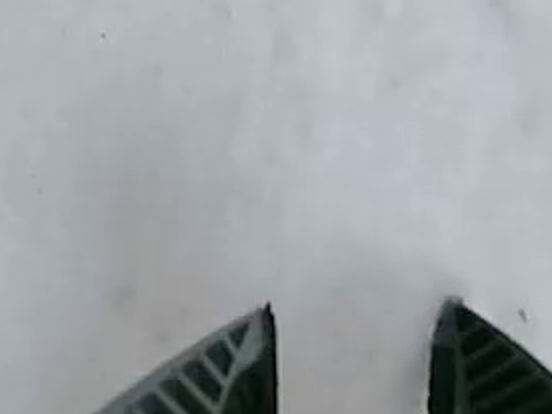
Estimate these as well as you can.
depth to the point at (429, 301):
154 millimeters
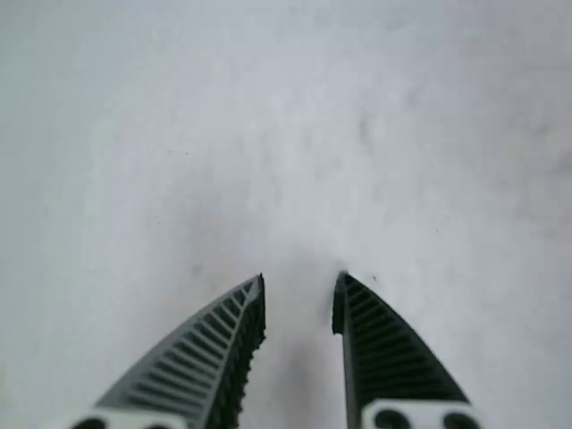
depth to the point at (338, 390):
142 millimeters
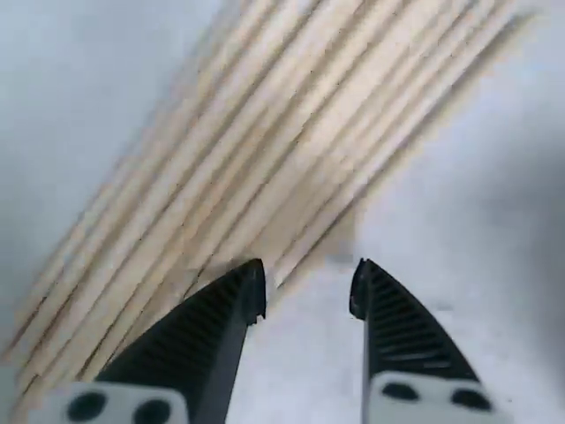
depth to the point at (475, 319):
144 millimeters
